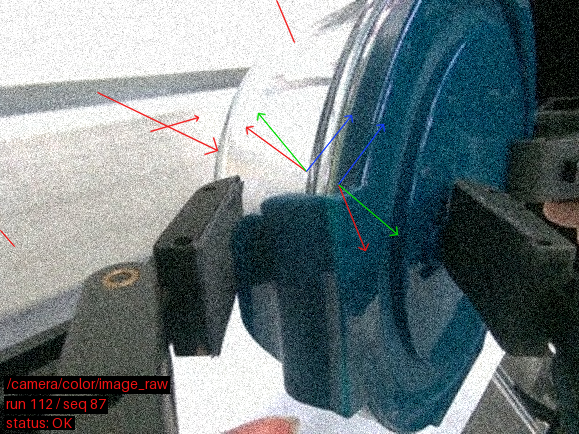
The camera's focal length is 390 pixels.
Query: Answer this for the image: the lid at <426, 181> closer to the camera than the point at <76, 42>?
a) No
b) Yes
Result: b)
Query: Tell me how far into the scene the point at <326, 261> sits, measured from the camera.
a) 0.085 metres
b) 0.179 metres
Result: a)
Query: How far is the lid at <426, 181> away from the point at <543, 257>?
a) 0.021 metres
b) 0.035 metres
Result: b)
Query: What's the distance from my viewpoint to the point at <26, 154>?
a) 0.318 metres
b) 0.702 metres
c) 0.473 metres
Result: a)
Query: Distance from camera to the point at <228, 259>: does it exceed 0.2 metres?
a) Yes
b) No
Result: b)
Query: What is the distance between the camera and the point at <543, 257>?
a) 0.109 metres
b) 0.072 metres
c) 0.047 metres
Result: b)
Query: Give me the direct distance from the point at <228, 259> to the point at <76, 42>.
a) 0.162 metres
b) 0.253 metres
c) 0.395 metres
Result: c)
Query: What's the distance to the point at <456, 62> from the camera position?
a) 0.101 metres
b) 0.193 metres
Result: a)
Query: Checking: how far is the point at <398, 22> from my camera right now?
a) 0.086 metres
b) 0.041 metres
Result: a)
